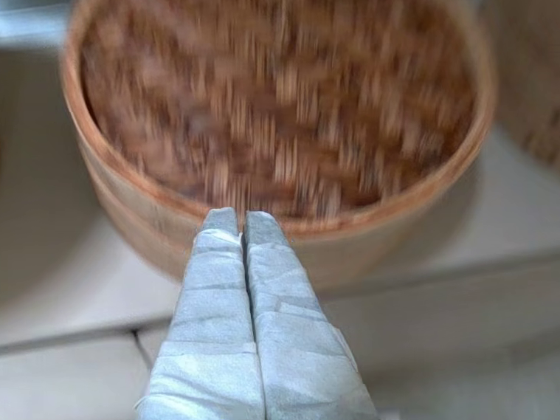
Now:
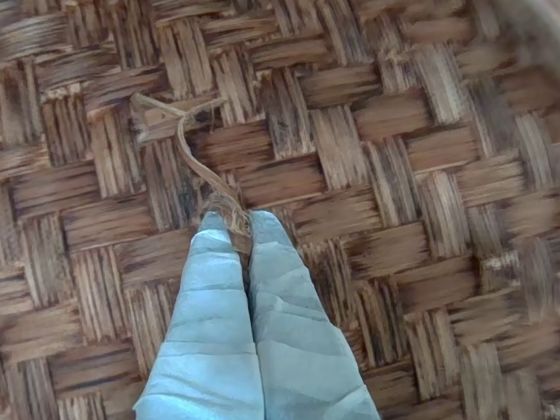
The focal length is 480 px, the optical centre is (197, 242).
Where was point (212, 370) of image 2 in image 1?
moved
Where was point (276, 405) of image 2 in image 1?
moved
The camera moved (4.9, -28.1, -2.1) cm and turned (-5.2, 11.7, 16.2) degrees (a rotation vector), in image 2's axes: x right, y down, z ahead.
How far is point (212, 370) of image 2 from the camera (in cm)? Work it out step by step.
Match in image 1: it moved, so can't triangulate
Depth ≈ 8.5 cm
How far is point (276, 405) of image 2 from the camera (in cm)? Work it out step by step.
Match in image 1: it moved, so can't triangulate
Depth ≈ 8.1 cm
